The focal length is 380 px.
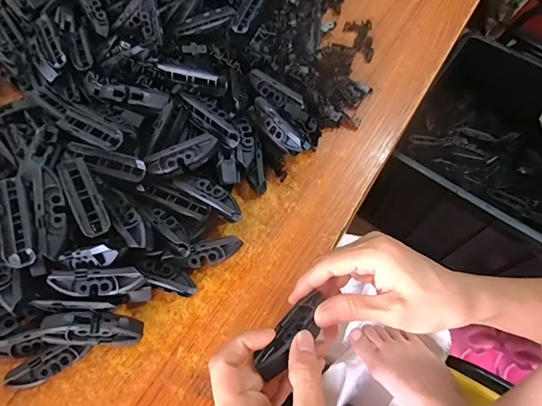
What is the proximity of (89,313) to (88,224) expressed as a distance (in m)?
0.070

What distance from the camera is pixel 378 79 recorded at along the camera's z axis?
1.453 ft

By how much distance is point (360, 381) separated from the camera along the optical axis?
51.8 centimetres

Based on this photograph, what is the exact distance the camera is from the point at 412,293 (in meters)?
0.246

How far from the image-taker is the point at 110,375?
0.305 meters

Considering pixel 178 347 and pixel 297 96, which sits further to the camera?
pixel 297 96

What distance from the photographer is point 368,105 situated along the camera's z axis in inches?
16.63

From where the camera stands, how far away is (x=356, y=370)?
20.23 inches

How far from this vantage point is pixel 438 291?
0.248 m

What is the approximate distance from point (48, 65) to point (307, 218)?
12.75 inches

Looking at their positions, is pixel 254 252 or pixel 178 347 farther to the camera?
pixel 254 252

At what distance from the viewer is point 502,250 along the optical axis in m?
0.924

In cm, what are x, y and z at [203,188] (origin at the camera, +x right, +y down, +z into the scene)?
(-6.0, -1.2, 33.7)

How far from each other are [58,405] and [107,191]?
17.2cm

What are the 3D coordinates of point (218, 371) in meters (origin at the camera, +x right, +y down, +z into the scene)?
(-0.031, 0.101, 0.226)

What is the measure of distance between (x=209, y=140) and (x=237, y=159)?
32 millimetres

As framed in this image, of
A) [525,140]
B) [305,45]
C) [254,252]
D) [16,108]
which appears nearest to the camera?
[254,252]

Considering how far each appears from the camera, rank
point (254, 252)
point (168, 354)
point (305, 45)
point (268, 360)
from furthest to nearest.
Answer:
point (305, 45) > point (254, 252) > point (168, 354) > point (268, 360)

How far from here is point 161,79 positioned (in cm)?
37.5

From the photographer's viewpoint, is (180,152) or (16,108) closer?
(180,152)

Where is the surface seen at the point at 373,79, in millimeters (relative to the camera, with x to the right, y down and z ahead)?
(120, -144, 442)

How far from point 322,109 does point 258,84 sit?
72mm

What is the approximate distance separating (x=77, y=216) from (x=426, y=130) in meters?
0.790
